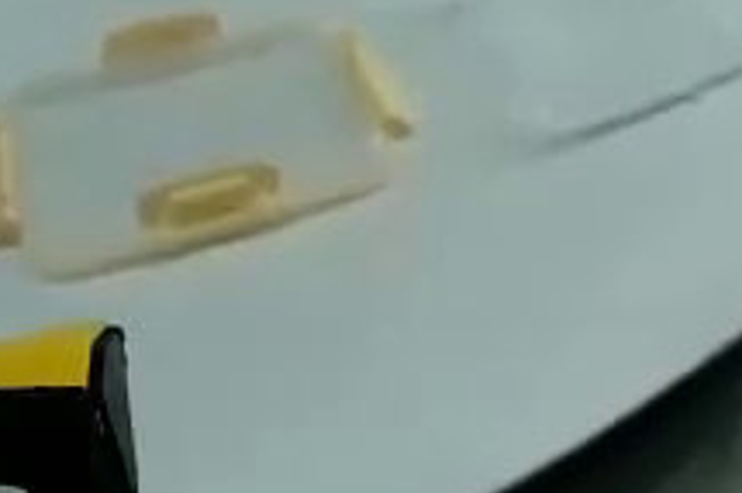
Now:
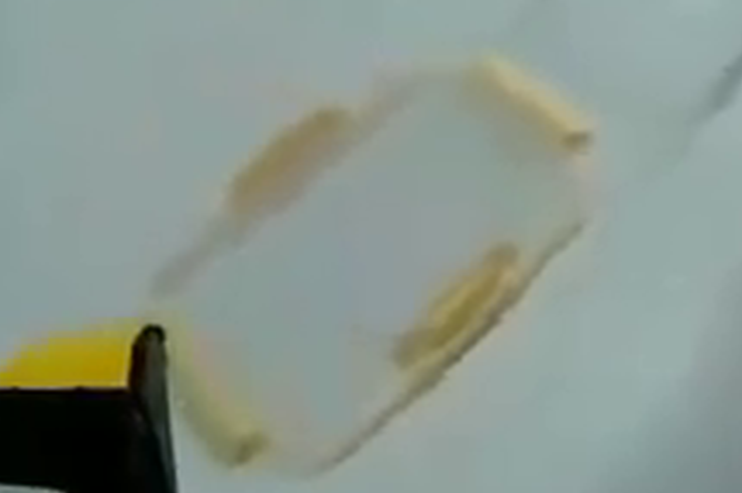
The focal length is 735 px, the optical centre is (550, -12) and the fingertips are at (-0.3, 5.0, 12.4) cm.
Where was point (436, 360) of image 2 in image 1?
[179, 237]
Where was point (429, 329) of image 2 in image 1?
[170, 202]
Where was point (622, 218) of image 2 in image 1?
[414, 203]
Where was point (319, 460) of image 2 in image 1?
[52, 270]
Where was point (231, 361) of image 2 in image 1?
[31, 168]
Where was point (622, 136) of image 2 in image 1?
[454, 141]
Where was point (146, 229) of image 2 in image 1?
[30, 50]
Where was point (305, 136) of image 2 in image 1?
[180, 30]
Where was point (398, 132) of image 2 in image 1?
[258, 66]
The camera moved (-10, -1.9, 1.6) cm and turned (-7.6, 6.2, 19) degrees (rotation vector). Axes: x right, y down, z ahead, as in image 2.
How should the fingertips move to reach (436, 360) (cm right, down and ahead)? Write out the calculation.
Match in image 1: (179, 237)
Lens distortion: too large to triangulate
Estimated depth ≈ 23.7 cm
Right of the camera ≈ -4.1 cm
Down from the camera ≈ 13.3 cm
Offset = (right, down, depth) - fingertips = (-4.1, 13.3, 23.7) - (-0.3, 5.0, 12.4) = (-3.8, 8.3, 11.3) cm
Between the fingers? no
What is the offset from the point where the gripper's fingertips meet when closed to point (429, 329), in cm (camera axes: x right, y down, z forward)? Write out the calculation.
Match in image 1: (170, 202)
Lens distortion: too large to triangulate
Estimated depth ≈ 22.6 cm
Right of the camera ≈ -4.1 cm
Down from the camera ≈ 11.5 cm
Offset = (right, down, depth) - fingertips = (-4.1, 11.5, 22.6) - (-0.3, 5.0, 12.4) = (-3.8, 6.5, 10.2) cm
Between the fingers? no
